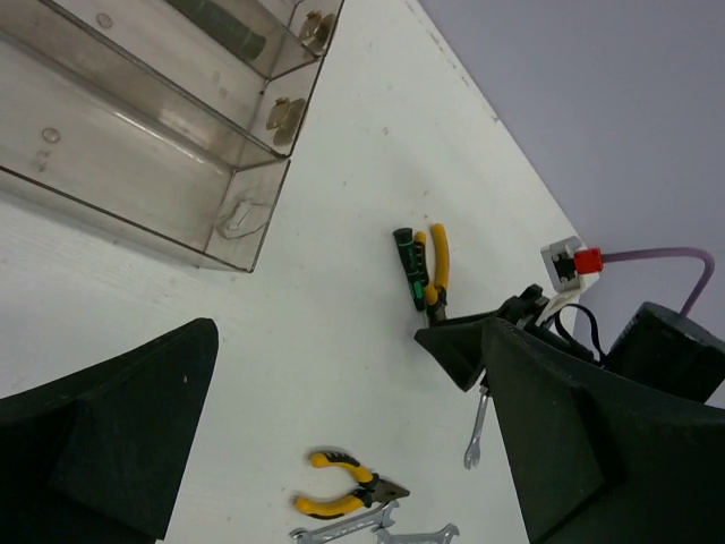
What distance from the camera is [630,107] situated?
541 mm

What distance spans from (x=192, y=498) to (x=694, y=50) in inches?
24.44

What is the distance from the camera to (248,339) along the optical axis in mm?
341

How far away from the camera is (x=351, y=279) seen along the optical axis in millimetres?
419

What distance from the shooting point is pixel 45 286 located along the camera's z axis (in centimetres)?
24.5

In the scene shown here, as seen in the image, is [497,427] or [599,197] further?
[599,197]

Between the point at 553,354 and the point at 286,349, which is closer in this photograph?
the point at 553,354

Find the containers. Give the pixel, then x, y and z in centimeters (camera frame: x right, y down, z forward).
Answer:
(227, 193), at (-9.9, -6.0, 31.6)

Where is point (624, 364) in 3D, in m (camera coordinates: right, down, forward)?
(0.200, 0.067, 0.338)

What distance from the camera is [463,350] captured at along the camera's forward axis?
0.418 metres

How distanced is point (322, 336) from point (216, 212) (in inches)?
5.69

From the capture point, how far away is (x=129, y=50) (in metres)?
0.270

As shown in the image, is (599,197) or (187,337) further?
(599,197)

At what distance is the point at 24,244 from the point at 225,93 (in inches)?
6.40

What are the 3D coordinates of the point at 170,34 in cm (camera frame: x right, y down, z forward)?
(-12.8, -15.9, 28.7)

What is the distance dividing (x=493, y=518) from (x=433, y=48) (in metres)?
0.644

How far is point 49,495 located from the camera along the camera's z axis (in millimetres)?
72

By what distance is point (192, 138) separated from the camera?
290mm
